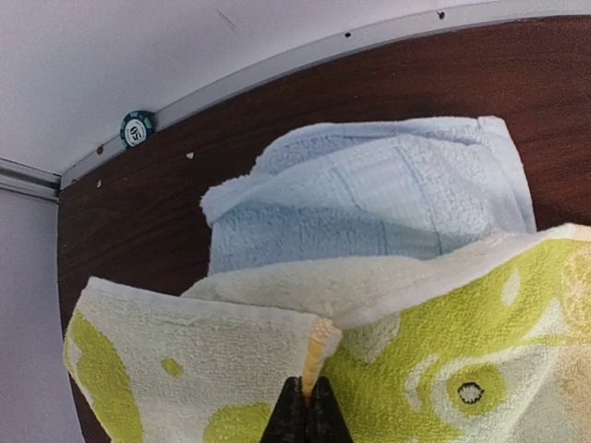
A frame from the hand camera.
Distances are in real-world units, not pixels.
Query: Find the distance between the spot at pixel (101, 125) and the spot at pixel (106, 237). Use a full sentence.
Result: The direct distance between the spot at pixel (101, 125) and the spot at pixel (106, 237) works out to 11.0 cm.
Query: Is the spot at pixel (66, 325) less than 40 cm out from the lens?
Result: Yep
Query: Is the spot at pixel (471, 32) less than 34 cm out from the lens?
Result: Yep
Query: Can you tell how far the spot at pixel (362, 107) is from the camera? Use a full sentence.
Result: From the lens, the spot at pixel (362, 107) is about 16.3 cm away.
Query: The spot at pixel (55, 131) from the spot at pixel (66, 325), distance? Use a full sentence.
Result: The Euclidean distance from the spot at pixel (55, 131) to the spot at pixel (66, 325) measures 18.9 cm.
Query: Camera-wise, the spot at pixel (55, 131) or the spot at pixel (48, 183), which is closer? Use a full sentence.
Result: Depth-wise, of the spot at pixel (55, 131) and the spot at pixel (48, 183), the nearer is the spot at pixel (55, 131).
Query: please estimate depth for the spot at pixel (101, 125)
Use a full sentence.
Result: The z-distance from the camera to the spot at pixel (101, 125) is 24.1 cm.
